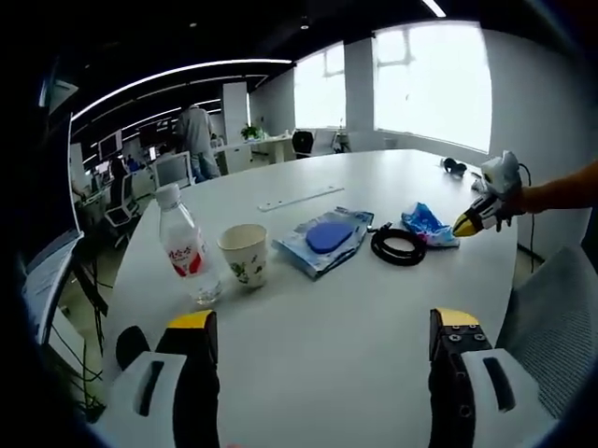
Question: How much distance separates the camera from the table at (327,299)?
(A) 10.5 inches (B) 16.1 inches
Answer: A

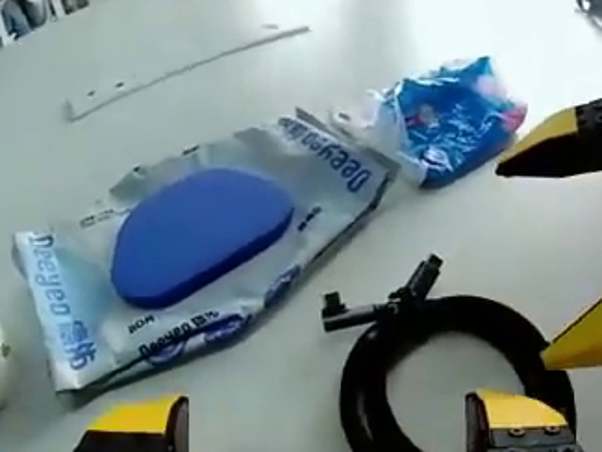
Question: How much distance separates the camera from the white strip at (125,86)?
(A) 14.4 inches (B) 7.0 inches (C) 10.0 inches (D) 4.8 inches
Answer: A

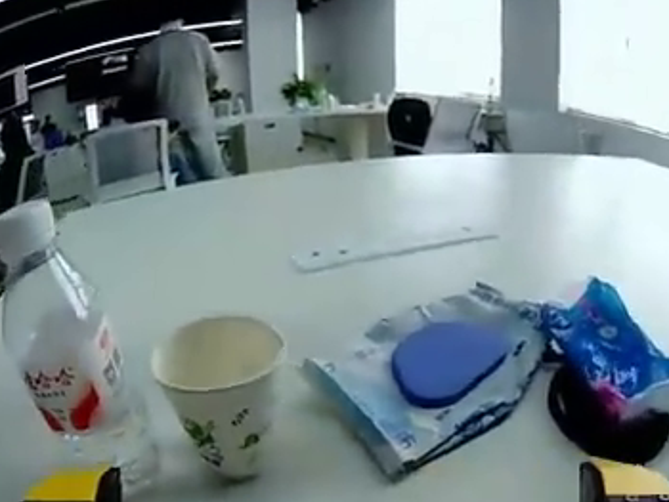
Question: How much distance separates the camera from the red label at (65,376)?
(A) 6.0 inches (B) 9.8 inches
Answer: A

